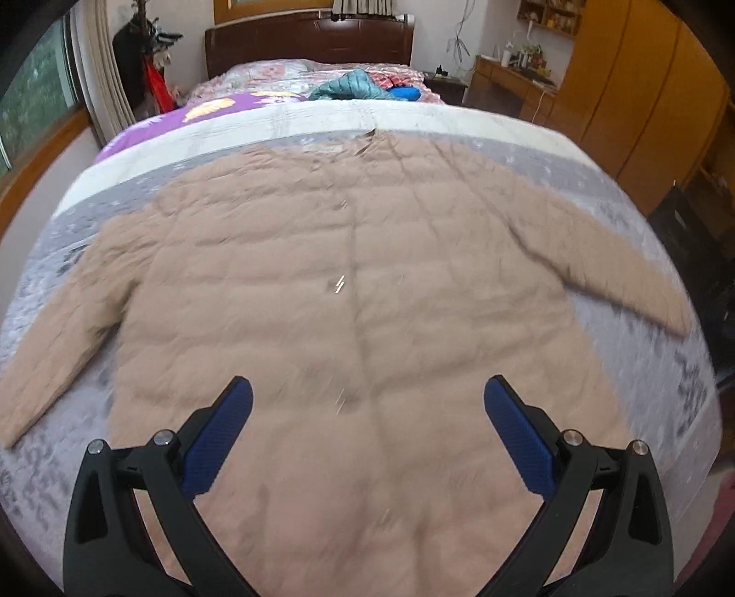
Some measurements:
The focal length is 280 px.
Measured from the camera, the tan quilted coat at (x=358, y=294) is 10 in away.
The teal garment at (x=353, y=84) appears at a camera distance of 41 in.
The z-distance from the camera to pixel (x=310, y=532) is 6 in.
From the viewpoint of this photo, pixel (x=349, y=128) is 18 in away.
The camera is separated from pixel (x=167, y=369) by 8 in.
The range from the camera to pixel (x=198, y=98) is 54 in.
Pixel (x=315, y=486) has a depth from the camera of 7 in.
